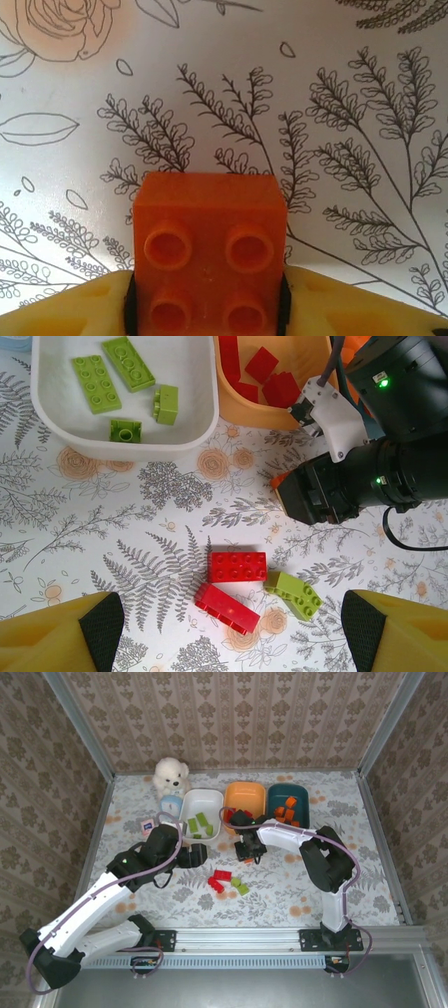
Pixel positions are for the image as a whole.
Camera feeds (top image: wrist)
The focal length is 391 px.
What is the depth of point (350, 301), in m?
0.073
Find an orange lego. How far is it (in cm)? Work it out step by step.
Pixel: (209, 231)
Opposite edges: (136, 276), (283, 276)
Span in pixels = 283 − 136 = 147 px
Real span ≈ 3.2 cm
Depth = focal length × real span / span in pixels = 391 × 3.2 / 147 = 8.5 cm
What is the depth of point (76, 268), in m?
0.107
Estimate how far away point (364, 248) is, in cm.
10.0
